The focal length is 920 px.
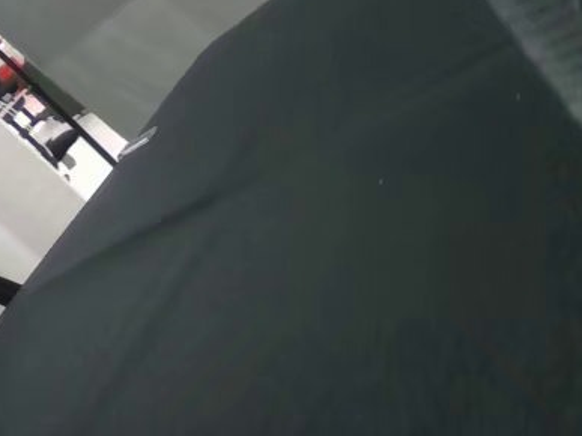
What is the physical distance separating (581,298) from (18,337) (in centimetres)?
44.6

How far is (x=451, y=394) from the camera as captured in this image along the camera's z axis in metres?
0.260

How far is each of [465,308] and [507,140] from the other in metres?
0.086

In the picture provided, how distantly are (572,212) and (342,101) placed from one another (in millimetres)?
237

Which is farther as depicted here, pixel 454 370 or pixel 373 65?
pixel 373 65

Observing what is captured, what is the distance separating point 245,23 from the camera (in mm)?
867

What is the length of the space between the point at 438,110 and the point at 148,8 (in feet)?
5.381

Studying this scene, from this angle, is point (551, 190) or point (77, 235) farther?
point (77, 235)

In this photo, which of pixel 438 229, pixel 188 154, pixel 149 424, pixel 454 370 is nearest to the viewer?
pixel 454 370

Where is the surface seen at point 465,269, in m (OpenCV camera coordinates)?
(0.056, 0.017, 0.300)

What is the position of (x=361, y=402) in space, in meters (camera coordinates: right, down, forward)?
(0.022, 0.057, 0.286)

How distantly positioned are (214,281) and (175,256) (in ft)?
0.243

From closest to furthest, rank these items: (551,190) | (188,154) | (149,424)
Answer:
(551,190), (149,424), (188,154)

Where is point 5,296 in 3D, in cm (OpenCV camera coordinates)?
(-22.9, 6.3, 73.3)

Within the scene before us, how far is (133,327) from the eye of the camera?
0.473 meters

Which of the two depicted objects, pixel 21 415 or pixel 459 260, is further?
pixel 21 415

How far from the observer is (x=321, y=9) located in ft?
2.292

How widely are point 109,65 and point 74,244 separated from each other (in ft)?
4.738

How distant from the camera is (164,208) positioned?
59.6cm

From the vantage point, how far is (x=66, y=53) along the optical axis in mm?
2075

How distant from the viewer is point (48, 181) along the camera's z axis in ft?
8.826

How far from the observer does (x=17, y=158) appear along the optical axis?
264.4cm

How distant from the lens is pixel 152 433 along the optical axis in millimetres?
370
